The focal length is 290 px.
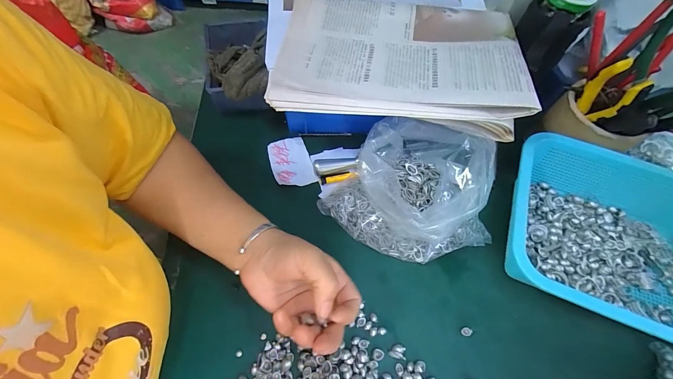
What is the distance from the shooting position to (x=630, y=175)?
339mm

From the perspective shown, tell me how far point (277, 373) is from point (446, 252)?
0.721ft

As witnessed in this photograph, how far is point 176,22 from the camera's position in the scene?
2081 millimetres

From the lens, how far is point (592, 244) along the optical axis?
0.345 metres

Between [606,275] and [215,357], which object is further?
[606,275]

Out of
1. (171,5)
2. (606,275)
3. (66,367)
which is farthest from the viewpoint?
(171,5)

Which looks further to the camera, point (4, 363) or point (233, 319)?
point (233, 319)

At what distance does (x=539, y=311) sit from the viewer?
321mm

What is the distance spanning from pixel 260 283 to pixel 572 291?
28.4cm

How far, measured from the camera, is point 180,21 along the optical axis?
6.743 feet

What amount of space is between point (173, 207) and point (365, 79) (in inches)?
9.45

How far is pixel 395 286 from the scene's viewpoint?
32.5 centimetres

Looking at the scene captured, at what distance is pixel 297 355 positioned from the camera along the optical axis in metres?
0.287

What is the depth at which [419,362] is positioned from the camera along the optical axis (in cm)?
29.1

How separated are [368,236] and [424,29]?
272mm

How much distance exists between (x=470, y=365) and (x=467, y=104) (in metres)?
0.263

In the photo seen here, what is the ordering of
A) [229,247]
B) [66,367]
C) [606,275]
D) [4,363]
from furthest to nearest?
[606,275] > [229,247] > [66,367] > [4,363]

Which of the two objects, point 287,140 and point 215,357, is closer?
point 215,357

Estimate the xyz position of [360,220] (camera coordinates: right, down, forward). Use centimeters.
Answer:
(2.8, 3.7, 34.9)

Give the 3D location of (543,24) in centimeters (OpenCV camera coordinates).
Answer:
(22.8, -18.1, 32.1)

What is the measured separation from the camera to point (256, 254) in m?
0.254

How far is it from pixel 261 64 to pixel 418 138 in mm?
224

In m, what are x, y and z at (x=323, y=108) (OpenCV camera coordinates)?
(-0.014, -0.087, 0.316)
